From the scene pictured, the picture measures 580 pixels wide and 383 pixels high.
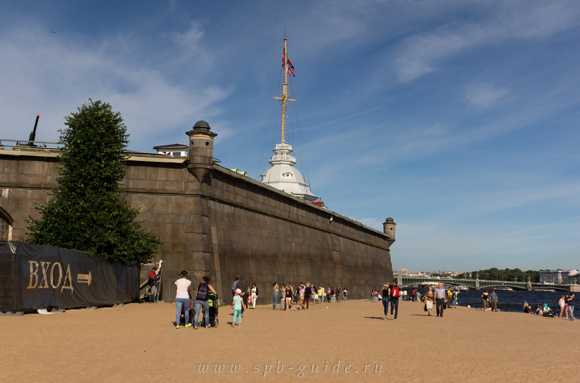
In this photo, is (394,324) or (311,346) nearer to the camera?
(311,346)

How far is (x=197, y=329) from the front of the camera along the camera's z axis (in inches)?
550

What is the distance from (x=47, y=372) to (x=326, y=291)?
107ft

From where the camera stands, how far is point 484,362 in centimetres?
975

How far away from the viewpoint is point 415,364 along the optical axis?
9.43 meters

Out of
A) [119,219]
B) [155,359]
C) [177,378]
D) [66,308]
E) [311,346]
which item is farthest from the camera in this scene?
[119,219]

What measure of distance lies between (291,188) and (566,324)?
5112cm

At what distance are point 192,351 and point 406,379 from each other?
14.5 feet

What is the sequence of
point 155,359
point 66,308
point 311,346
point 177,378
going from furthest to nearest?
point 66,308, point 311,346, point 155,359, point 177,378

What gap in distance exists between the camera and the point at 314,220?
39.6 metres

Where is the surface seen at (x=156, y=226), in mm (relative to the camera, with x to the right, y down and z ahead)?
(-6360, 1668, 23812)

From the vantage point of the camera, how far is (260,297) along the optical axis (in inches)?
1115

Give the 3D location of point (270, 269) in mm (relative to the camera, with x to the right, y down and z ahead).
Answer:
(-1209, 4728, 30484)

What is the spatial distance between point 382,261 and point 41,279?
48292mm

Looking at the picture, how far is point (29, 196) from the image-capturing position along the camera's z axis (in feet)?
76.4

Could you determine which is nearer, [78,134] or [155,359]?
[155,359]

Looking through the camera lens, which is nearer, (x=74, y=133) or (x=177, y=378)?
(x=177, y=378)

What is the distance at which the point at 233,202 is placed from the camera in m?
27.5

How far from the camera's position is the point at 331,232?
43.2 metres

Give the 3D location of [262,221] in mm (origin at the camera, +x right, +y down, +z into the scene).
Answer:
(-1718, 1870, 30766)

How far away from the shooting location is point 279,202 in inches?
1326

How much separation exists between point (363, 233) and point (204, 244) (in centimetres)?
3155

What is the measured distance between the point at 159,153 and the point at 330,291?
55.8 ft
